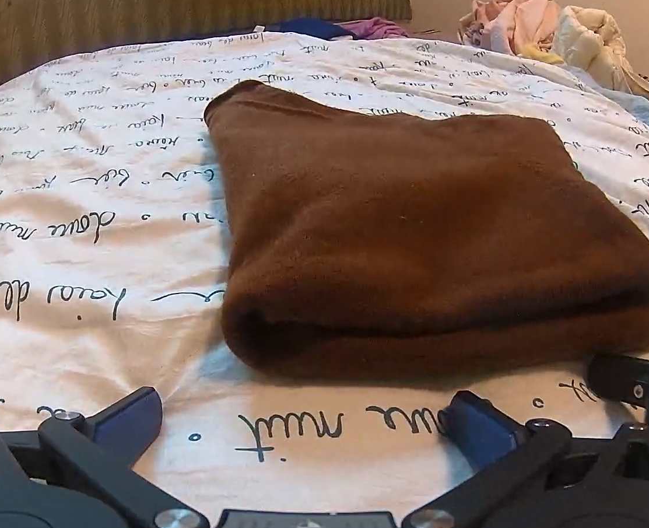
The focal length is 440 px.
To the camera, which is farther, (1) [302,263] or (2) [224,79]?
(2) [224,79]

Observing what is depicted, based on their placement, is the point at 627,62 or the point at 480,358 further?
the point at 627,62

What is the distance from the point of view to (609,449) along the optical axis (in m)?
0.073

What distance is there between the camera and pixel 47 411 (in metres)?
0.125

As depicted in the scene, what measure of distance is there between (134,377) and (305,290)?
0.070 meters

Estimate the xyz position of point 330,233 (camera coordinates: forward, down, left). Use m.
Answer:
(0.157, -0.011, -0.002)

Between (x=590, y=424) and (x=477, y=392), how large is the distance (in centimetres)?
4.8

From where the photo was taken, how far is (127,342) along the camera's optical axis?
156mm

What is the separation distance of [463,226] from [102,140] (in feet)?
1.009

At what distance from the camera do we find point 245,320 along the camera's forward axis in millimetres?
147

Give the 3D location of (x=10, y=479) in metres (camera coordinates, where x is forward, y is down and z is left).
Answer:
(0.055, 0.037, 0.056)

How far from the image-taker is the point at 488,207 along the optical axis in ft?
0.597

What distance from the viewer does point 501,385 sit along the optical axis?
15.2cm

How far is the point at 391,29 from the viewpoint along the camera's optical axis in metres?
1.081

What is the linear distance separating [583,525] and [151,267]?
193 millimetres

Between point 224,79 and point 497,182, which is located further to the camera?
point 224,79

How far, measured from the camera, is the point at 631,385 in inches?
5.07
